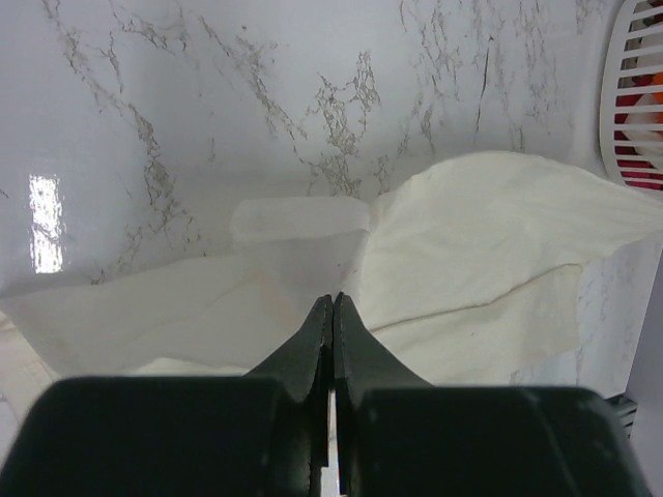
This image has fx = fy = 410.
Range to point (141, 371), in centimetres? 32.6
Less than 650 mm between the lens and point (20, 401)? yep
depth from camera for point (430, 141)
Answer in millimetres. 419
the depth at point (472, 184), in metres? 0.439
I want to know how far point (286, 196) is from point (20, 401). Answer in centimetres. 25.2
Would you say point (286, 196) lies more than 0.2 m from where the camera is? yep
